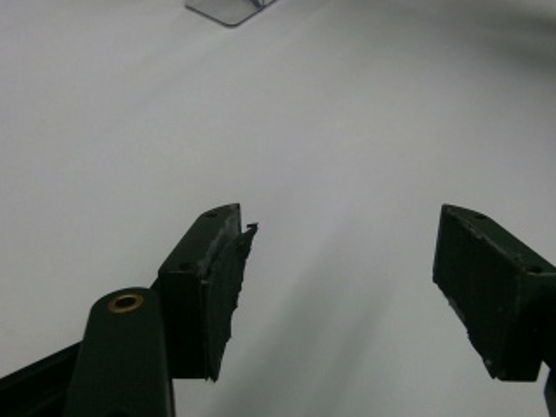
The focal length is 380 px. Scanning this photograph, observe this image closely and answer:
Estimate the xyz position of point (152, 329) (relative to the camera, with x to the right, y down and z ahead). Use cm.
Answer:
(-2.0, 1.9, 6.2)

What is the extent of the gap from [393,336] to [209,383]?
91 millimetres

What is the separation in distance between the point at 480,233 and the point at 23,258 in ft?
0.721

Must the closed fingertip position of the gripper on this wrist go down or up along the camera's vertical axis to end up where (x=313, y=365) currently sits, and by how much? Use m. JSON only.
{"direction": "down", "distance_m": 0.067}

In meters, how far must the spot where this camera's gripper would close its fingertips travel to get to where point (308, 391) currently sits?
0.097

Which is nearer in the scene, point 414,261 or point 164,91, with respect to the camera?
point 414,261

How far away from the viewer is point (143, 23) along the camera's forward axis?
323 mm

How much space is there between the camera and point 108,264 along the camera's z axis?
205 millimetres

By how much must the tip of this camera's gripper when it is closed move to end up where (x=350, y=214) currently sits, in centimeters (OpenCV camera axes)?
(2.5, -0.4, 11.1)

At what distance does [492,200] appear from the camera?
0.230 metres

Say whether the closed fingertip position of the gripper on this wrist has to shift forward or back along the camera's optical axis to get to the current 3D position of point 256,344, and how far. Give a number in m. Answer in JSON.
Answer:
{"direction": "forward", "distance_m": 0.071}

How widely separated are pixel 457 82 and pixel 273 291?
0.225 meters

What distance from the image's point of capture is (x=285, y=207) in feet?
0.740

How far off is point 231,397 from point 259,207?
0.334 ft

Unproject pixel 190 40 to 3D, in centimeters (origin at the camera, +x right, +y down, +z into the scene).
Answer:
(-7.0, -13.6, 31.1)

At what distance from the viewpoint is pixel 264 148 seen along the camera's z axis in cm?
25.0

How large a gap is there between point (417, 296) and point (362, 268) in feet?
0.107

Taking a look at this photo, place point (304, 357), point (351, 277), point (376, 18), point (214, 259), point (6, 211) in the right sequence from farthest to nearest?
point (376, 18) > point (6, 211) > point (351, 277) > point (304, 357) > point (214, 259)

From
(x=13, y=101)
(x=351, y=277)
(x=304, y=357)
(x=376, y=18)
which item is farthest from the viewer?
(x=376, y=18)

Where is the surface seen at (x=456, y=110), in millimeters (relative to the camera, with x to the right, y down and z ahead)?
(134, -74, 273)

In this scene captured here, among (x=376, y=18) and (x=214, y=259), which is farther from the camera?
(x=376, y=18)

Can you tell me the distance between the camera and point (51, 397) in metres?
0.063

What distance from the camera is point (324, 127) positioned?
261mm

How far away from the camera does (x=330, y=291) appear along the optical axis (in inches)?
7.79

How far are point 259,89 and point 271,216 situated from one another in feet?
0.361

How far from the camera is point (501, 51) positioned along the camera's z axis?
314 mm

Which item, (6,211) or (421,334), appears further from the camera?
(6,211)
